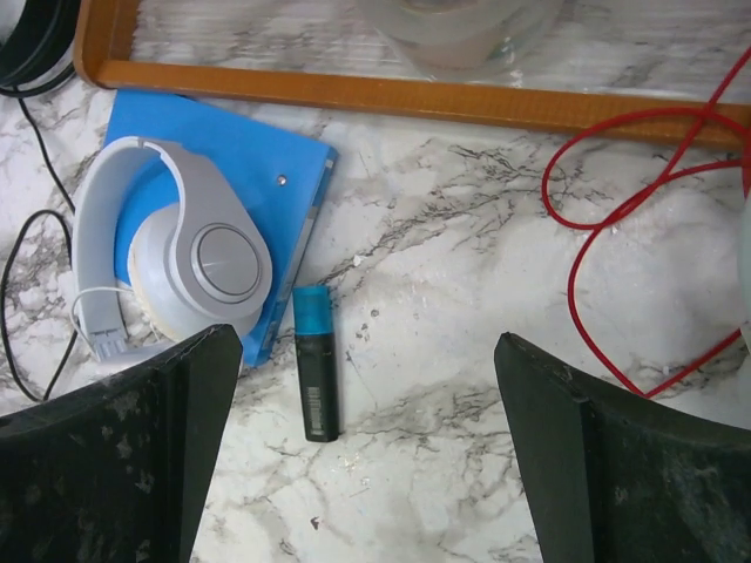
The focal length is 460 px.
Input: Listing the black headset and the white headphones by position from left to right, someone accidentally reversed the order. Which ended up last, the black headset or the white headphones?
Output: the black headset
Input: Suppose the image is a map with north at the top. Is the black headset north of the white headphones?
Output: yes
Input: If this shot were displayed unmirrored, unlike a selfie preview, is the black headset on the left or right of the white headphones?
Output: left
Input: If a robot cleared objects in order of distance from the camera, farthest first, would the white headphones be cleared before the black headset?
Output: no
Input: Treating the picture as a map oriented with south at the top, which is further south: the white headphones or the black headset?
Output: the black headset
